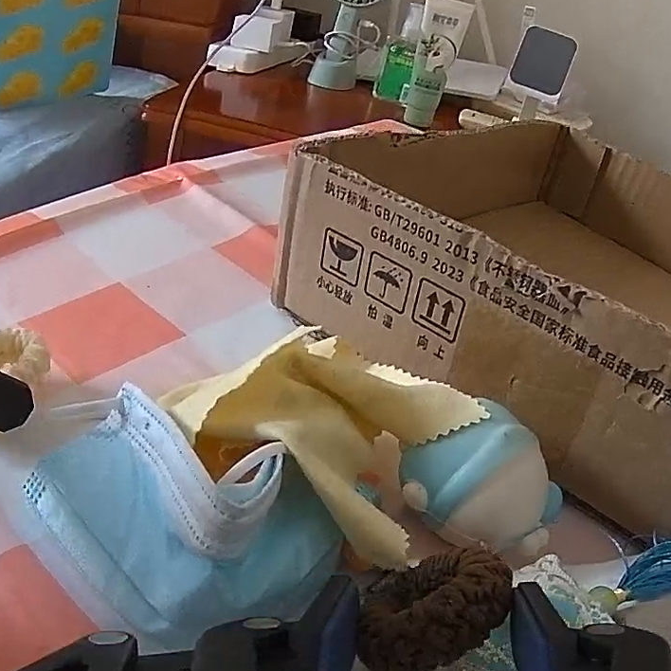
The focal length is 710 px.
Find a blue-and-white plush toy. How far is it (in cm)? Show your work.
Pixel: (489, 484)
Opposite edges: (432, 527), (542, 455)
Size in the image = √((542 - 432)² + (527 - 455)²) = 131 px
True size ≈ 4.1 cm
Distance from the camera = focal length · true size / size in the image = 710 · 4.1 / 131 = 22.2 cm
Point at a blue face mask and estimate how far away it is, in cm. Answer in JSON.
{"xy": [157, 503], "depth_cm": 17.8}
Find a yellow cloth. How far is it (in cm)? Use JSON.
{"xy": [328, 389], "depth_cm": 21.8}
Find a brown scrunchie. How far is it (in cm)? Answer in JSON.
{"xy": [423, 598], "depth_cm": 13.6}
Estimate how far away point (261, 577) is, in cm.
16.9
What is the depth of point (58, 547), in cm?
19.3
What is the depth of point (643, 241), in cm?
44.6
